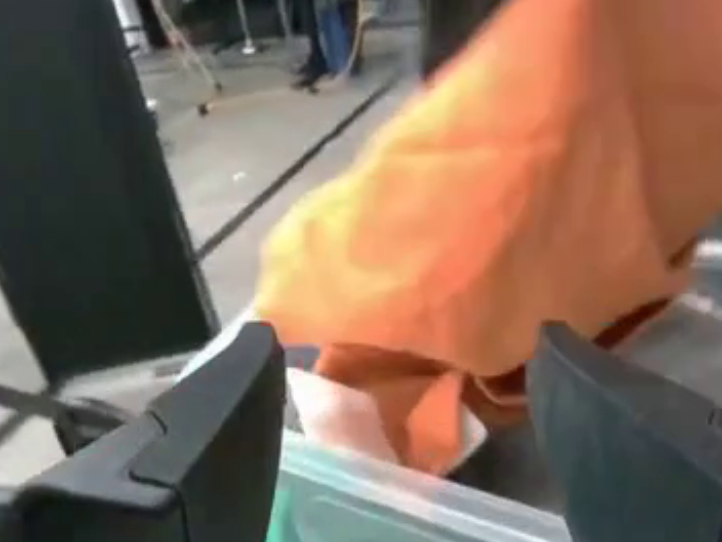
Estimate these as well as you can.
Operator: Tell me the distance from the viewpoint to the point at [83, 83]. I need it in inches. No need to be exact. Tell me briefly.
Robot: About 61 inches.
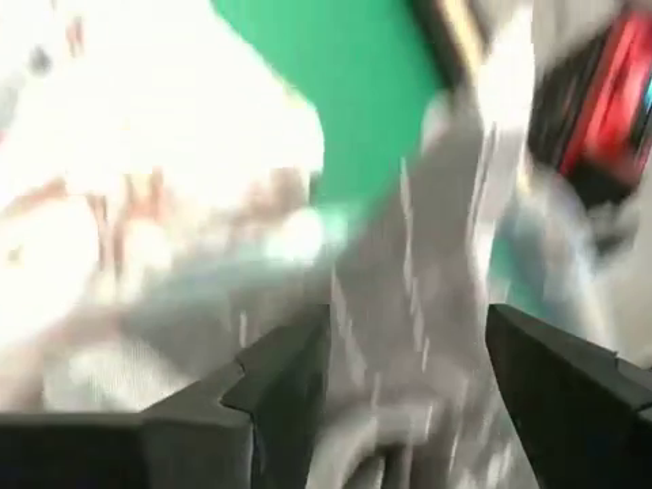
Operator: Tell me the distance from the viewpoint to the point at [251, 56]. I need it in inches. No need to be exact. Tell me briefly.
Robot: About 13 inches.
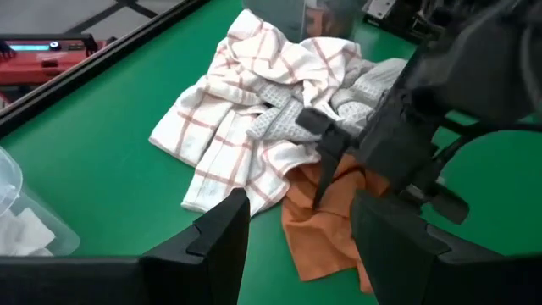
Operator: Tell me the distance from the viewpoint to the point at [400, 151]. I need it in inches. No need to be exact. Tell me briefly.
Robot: About 9 inches.
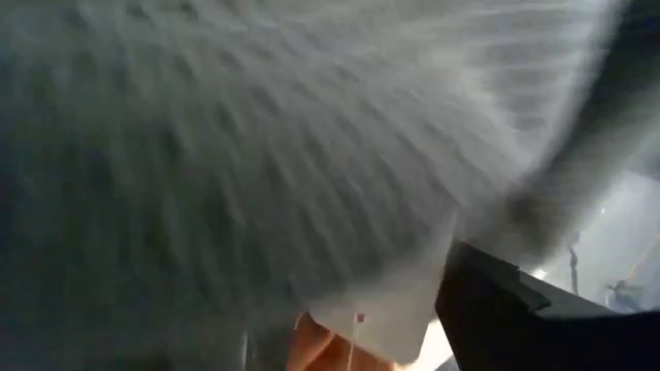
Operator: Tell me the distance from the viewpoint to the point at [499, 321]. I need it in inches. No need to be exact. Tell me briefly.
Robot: About 3 inches.
